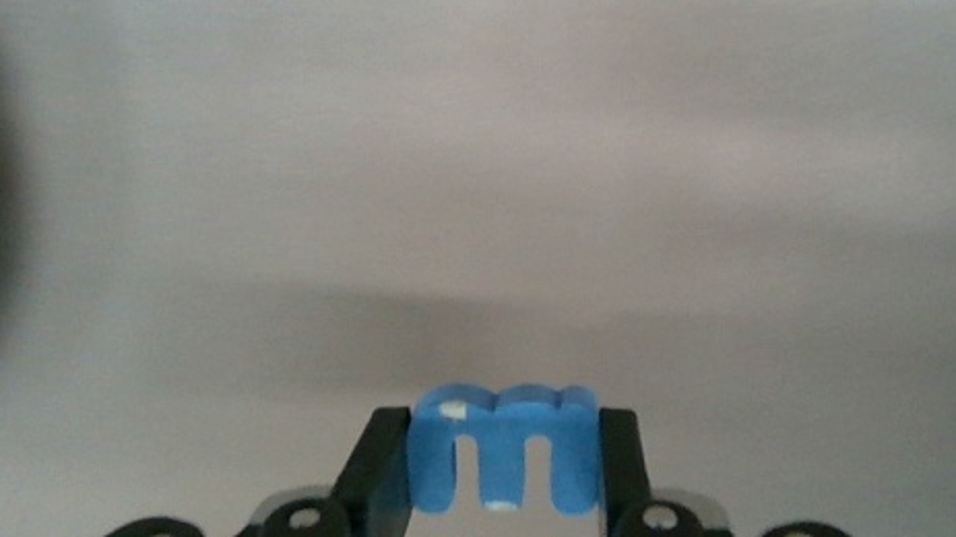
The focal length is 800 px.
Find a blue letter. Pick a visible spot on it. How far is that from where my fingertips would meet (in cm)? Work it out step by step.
Where the fingertips would meet: pixel (501, 483), depth ≈ 16.4 cm
Blue letter: pixel (506, 447), depth ≈ 14.7 cm
Forward = object depth − fingertip depth = 14.7 − 16.4 = -1.7 cm
Right of the fingertips ≈ 0.2 cm
Down from the fingertips ≈ -1.3 cm
Total distance = √(forward² + right² + down²) = √((-1.7)² + 0.2² + (-1.3)²) = 2.1 cm
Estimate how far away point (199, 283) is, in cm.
21.4
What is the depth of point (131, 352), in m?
0.220
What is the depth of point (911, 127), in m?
0.193
